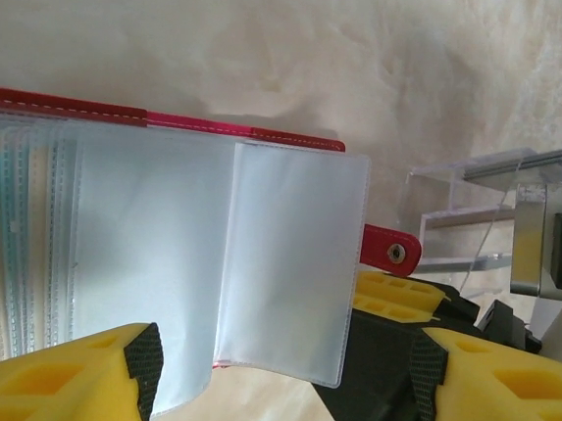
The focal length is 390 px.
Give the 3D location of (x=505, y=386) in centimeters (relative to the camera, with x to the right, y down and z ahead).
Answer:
(4.1, 3.2, 7.0)

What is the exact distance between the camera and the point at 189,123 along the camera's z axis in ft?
0.447

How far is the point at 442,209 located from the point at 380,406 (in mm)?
185

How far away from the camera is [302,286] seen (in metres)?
0.155

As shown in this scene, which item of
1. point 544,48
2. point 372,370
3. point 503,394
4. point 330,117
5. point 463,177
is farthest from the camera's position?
point 544,48

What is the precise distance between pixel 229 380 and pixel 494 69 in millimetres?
307

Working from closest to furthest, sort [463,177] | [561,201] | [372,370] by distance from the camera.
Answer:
[561,201] < [372,370] < [463,177]

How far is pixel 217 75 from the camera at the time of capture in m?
0.140

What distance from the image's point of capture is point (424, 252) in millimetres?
247

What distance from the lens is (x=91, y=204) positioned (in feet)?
0.353

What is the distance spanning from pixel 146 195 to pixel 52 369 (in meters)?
0.059

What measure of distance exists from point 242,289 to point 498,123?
11.80 inches

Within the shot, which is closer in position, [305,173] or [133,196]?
[133,196]

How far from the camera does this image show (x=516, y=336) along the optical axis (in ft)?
0.538

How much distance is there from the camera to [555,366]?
2.76 inches

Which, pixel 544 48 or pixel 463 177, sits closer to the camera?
pixel 463 177

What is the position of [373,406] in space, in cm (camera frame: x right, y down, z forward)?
(3.6, 7.6, 14.9)

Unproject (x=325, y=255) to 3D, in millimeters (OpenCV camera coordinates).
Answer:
(17, 17, 152)

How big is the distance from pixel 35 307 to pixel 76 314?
0.034ft

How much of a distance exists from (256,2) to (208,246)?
9.4 centimetres

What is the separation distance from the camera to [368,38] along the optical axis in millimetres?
193

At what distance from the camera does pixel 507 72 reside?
331 mm

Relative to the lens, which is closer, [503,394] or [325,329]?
[503,394]
